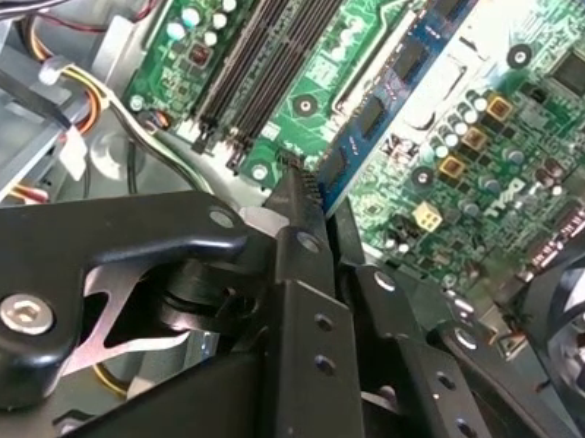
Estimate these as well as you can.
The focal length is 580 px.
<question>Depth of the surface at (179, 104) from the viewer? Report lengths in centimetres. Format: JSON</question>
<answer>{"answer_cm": 29}</answer>
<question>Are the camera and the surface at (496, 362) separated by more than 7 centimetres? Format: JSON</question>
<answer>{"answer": true}</answer>
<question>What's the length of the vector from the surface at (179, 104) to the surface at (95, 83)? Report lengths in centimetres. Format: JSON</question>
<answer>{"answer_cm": 4}</answer>
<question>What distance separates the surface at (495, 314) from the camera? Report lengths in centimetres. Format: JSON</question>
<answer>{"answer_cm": 33}</answer>
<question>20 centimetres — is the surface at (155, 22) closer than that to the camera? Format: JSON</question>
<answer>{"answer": false}</answer>
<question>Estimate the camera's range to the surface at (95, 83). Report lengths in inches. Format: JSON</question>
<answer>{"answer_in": 11}</answer>
